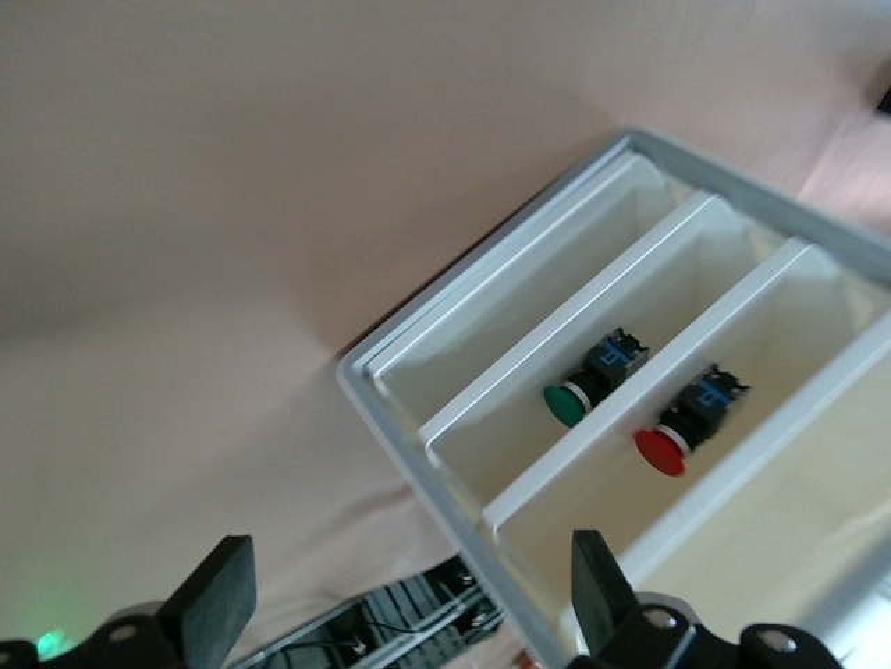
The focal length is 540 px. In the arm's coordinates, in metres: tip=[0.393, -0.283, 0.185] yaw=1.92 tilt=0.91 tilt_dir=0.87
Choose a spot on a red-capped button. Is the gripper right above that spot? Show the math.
Red-capped button: pixel (657, 446)
Where the gripper would land: (219, 224)
Gap right in the image ≈ 0.191 m
Gap up in the image ≈ -0.156 m
Image right, in the arm's axes = (cos(yaw), sin(yaw)) = (cos(1.92), sin(1.92)) = (-0.342, 0.940)
Image up, in the arm's axes = (-sin(yaw), cos(yaw)) = (-0.940, -0.342)
Move = gap right * image right + gap up * image up = 0.191 * (-0.342, 0.940) + (-0.156) * (-0.940, -0.342) = (0.081, 0.233) m
Goal = tip + move = (0.393, -0.283) + (0.081, 0.233) = (0.474, -0.050) m
Length of the move = sqrt(0.081^2 + 0.233^2) = 0.247 m
Lined up (within 0.02 m)? 0.247 >= 0.02, so no
